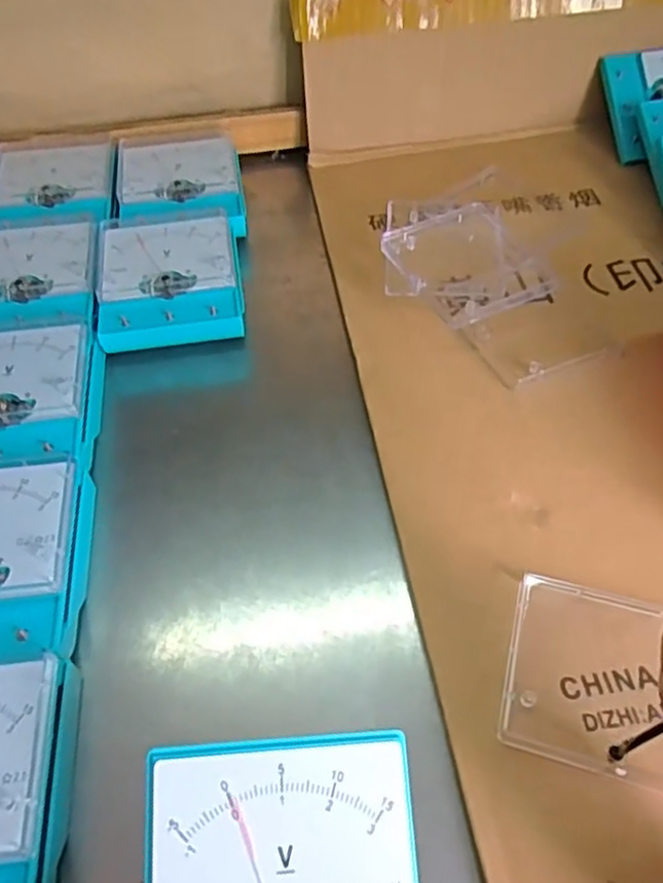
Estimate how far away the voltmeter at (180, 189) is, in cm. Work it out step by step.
Endpoints: (115, 187), (242, 187)
True size ~ 10.7 cm
Size in pixels = 242 - 115 = 127 px
Focal length ~ 670 px
Depth = focal length * true size / size in pixels = 670 * 10.7 / 127 = 56.4 cm
